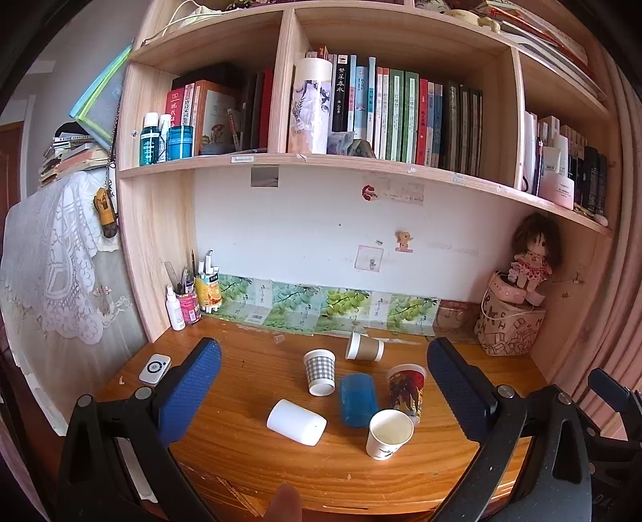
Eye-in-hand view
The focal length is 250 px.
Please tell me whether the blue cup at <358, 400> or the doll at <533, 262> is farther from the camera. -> The doll.
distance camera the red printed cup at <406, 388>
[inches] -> Roughly 16.8in.
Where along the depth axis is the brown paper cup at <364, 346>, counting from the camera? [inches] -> Roughly 22.0in.
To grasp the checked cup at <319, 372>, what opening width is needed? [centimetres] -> Roughly 6.1cm.
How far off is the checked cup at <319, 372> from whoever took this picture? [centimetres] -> Roughly 47.2cm.
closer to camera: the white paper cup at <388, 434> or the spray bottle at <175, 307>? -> The white paper cup.
